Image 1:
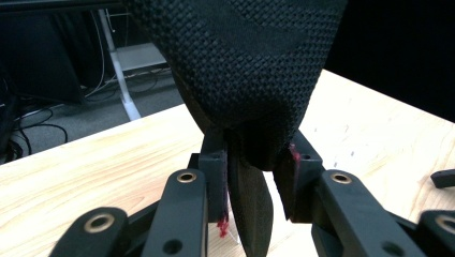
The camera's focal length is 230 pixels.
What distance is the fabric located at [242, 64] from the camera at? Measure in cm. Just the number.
6.1
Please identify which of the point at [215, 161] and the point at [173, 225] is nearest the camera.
point at [173, 225]
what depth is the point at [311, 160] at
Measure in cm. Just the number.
7.6
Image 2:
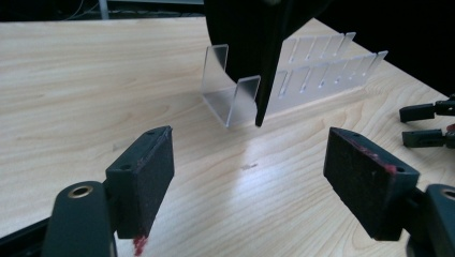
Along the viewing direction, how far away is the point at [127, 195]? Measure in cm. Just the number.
6.9
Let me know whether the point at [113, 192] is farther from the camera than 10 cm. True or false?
false
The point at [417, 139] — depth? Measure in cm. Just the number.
36.7
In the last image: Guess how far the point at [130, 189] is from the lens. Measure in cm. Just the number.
6.8
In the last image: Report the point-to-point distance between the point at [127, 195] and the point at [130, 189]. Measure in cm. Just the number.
0.2
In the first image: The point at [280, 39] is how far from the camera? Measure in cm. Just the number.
6.3
